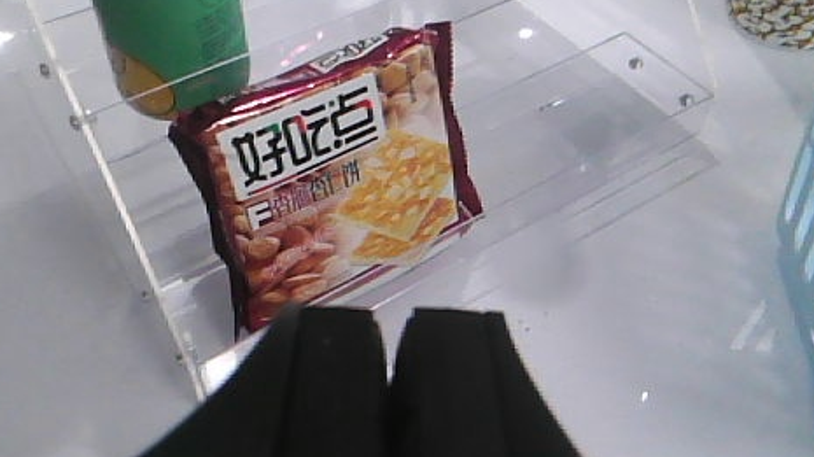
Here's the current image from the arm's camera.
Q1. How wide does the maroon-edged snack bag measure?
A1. 13.5 centimeters.

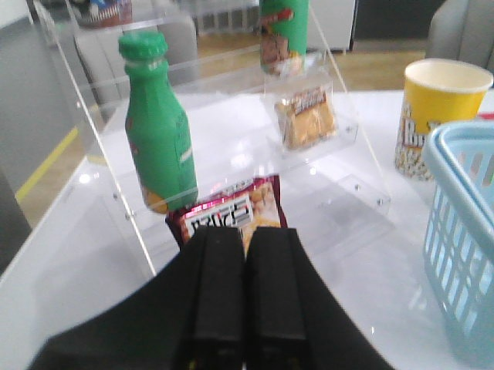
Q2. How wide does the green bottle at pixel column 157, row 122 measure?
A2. 6.2 centimeters.

